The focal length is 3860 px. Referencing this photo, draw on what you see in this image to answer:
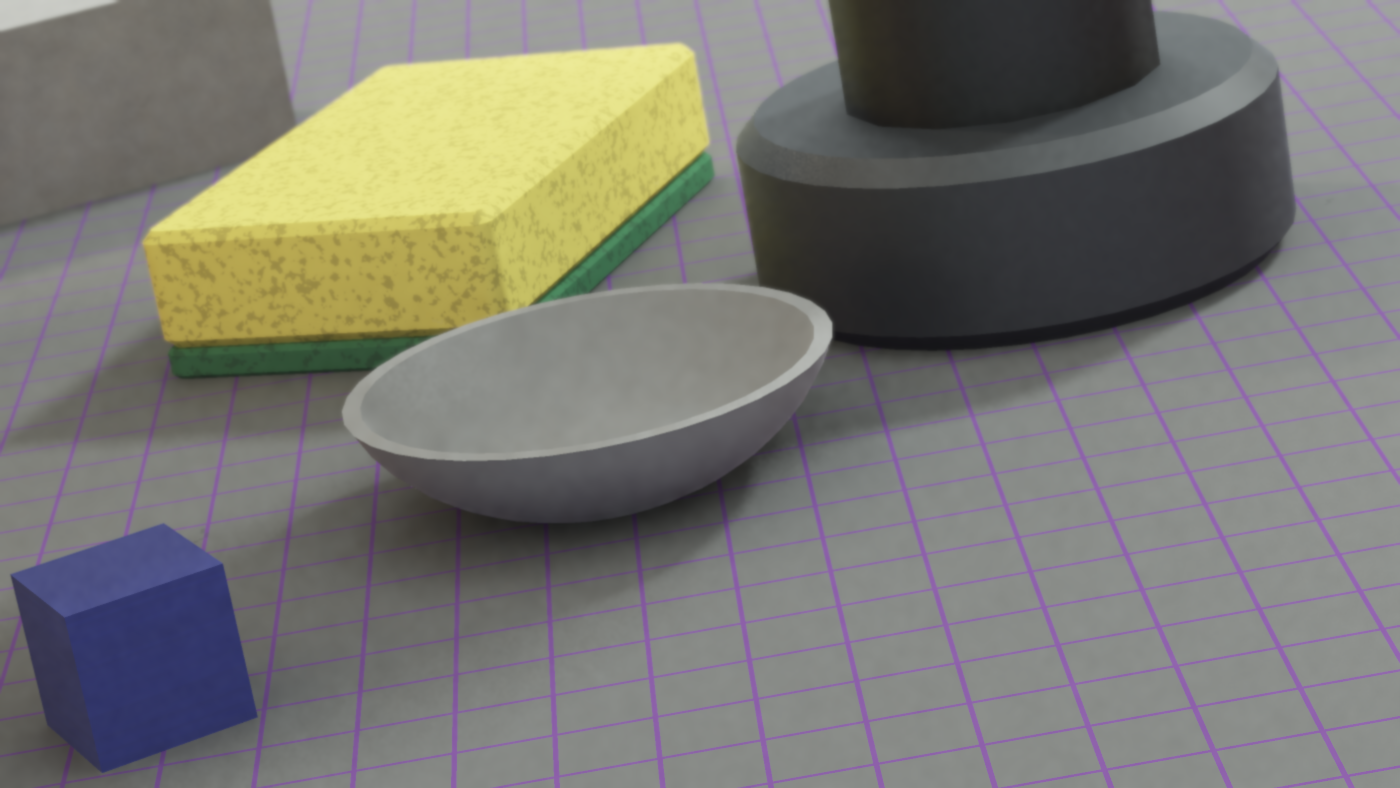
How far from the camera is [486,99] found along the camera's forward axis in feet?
2.528

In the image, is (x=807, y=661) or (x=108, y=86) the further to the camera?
(x=108, y=86)

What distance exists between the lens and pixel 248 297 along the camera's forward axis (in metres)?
0.714

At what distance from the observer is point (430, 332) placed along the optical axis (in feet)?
2.312

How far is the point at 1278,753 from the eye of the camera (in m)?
0.494

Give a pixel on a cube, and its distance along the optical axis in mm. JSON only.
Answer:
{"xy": [134, 646], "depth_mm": 552}

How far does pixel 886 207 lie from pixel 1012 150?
0.024m

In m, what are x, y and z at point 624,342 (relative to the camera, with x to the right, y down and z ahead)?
(-0.013, -0.009, 0.661)

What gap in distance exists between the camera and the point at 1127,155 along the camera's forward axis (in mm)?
651

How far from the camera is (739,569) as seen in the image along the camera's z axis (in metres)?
0.587

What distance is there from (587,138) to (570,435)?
10.5cm

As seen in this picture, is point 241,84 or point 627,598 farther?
point 241,84

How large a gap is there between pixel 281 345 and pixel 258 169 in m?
0.048

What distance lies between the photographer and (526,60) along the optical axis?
0.796m

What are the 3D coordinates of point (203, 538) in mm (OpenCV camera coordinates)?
(-83, 24, 641)

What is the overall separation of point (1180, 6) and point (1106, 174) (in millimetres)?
222

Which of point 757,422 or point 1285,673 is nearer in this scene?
point 1285,673

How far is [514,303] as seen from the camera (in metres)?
0.701
